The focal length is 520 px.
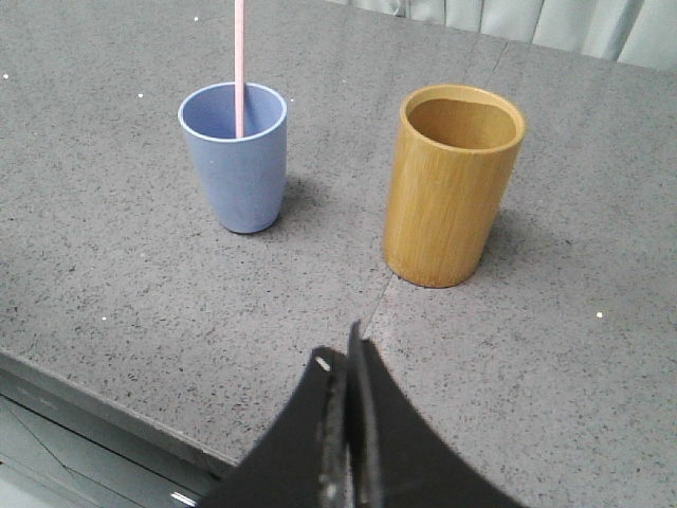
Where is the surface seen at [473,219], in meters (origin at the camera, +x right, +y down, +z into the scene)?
(0.094, -0.015, 0.356)

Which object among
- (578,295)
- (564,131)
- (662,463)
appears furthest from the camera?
(564,131)

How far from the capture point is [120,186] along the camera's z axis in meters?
0.483

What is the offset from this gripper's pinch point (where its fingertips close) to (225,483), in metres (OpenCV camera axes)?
(-0.017, -0.001, -0.050)

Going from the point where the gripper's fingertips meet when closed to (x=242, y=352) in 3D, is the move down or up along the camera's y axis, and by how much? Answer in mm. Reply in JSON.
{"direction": "down", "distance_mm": 46}

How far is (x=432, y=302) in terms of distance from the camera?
0.398m

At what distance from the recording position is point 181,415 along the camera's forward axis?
0.331 metres

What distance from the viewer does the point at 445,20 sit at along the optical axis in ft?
2.391

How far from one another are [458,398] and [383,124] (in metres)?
0.319

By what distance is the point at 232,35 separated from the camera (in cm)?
69.6

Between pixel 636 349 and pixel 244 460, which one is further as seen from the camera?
pixel 636 349

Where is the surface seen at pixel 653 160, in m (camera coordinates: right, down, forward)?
(0.320, -0.082, 0.529)

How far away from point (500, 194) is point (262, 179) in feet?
0.566

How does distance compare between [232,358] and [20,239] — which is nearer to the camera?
[232,358]

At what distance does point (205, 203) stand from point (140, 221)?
0.188 ft

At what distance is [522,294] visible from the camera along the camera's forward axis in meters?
0.405

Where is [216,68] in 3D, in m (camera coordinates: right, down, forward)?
(-0.144, -0.211, 0.636)

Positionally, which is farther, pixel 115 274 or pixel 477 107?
pixel 115 274

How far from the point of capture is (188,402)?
0.337 meters

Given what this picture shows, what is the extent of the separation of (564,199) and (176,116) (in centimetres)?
40.2

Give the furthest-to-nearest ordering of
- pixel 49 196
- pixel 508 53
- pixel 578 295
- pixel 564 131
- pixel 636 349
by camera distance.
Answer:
pixel 508 53
pixel 564 131
pixel 49 196
pixel 578 295
pixel 636 349

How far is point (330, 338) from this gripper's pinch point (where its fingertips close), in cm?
26.0

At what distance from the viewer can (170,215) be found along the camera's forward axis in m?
0.457

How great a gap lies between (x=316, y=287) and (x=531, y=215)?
209mm

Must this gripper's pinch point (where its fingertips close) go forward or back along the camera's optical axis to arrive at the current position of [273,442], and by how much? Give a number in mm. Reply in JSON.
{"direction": "back", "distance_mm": 40}

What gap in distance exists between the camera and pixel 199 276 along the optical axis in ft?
1.347

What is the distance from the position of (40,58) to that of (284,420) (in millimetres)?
707
